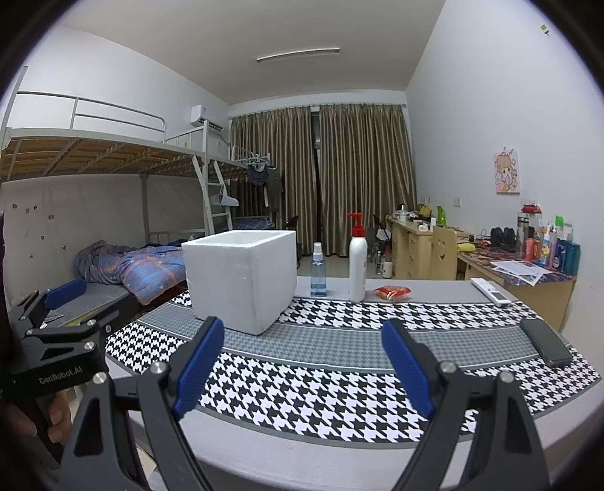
Order the small red snack packet at (392,293) and the white foam box at (241,280) by distance to the camera: which is closest?
=> the white foam box
What's the z-distance of the white pump bottle at (357,264) from the camera? Roughly is fine.
=> 49 centimetres
Tell me if the blue spray bottle at (318,276) is beyond 36 centimetres from the camera. Reply YES or NO.
=> YES
From the camera's point of view, which is nearer: the white remote at (490,291) or the houndstooth tablecloth at (309,397)?
=> the houndstooth tablecloth
Looking at this photo, what's the depth of the point at (355,132)? Roughly is fine.
=> 350 centimetres
How far off is the point at (278,75) from whoever took this picture? Roughly is fine.
=> 287 centimetres
